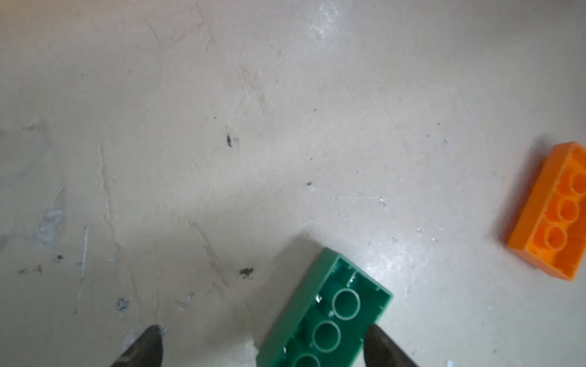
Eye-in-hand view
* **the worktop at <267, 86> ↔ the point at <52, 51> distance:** 11 centimetres
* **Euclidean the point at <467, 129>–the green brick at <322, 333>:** 14 centimetres
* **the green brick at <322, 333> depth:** 12 centimetres
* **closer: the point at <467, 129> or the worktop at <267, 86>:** the worktop at <267, 86>
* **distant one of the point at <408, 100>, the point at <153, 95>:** the point at <408, 100>
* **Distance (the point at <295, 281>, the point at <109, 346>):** 10 centimetres
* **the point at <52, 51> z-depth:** 12 centimetres
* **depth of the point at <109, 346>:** 12 centimetres
